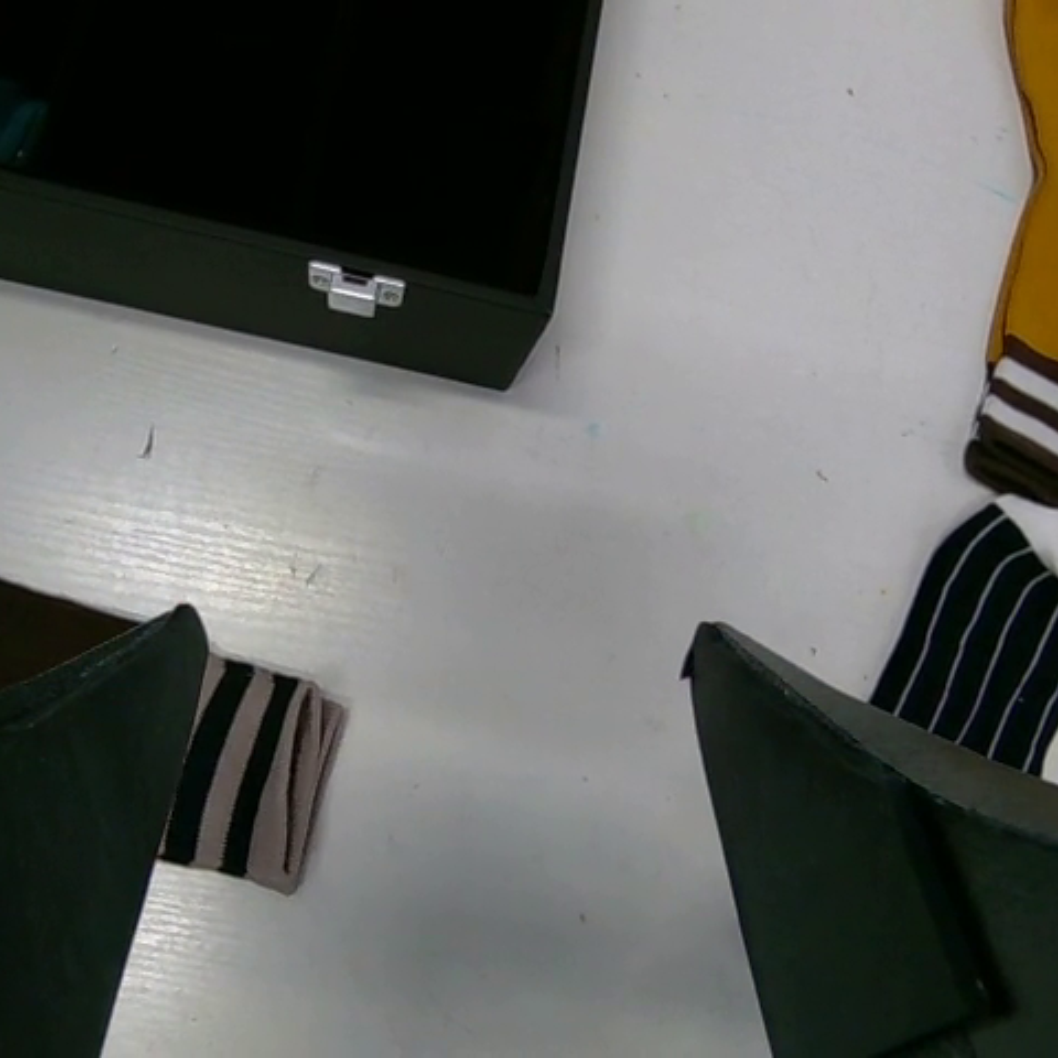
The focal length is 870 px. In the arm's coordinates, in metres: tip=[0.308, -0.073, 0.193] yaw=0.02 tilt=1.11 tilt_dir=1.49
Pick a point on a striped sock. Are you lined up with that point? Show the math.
Striped sock: pixel (999, 644)
Spot straight below the gripper: (366, 683)
Gap right in the picture ≈ 0.268 m
Gap up in the picture ≈ 0.022 m
Picture right, in the arm's axes = (cos(yaw), sin(yaw)) = (cos(0.02), sin(0.02)) = (1.000, 0.020)
Picture up, in the arm's axes = (-sin(yaw), cos(yaw)) = (-0.020, 1.000)
Move = gap right × picture right + gap up × picture up = 0.268 × (1.000, 0.020) + 0.022 × (-0.020, 1.000) = (0.268, 0.027) m
Goal = tip + move = (0.308, -0.073) + (0.268, 0.027) = (0.576, -0.046) m
Distance to move = √(0.268² + 0.027²) = 0.269 m
Lined up (within 0.02 m)? 0.269 ≥ 0.02, so no
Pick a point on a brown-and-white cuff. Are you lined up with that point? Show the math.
Brown-and-white cuff: pixel (1048, 441)
Spot straight below the gripper: (366, 683)
Gap right in the picture ≈ 0.298 m
Gap up in the picture ≈ 0.112 m
Picture right, in the arm's axes = (cos(yaw), sin(yaw)) = (cos(0.02), sin(0.02)) = (1.000, 0.020)
Picture up, in the arm's axes = (-sin(yaw), cos(yaw)) = (-0.020, 1.000)
Move = gap right × picture right + gap up × picture up = 0.298 × (1.000, 0.020) + 0.112 × (-0.020, 1.000) = (0.296, 0.118) m
Goal = tip + move = (0.308, -0.073) + (0.296, 0.118) = (0.604, 0.045) m
Distance to move = √(0.296² + 0.118²) = 0.319 m
Lined up (within 0.02 m)? 0.319 ≥ 0.02, so no
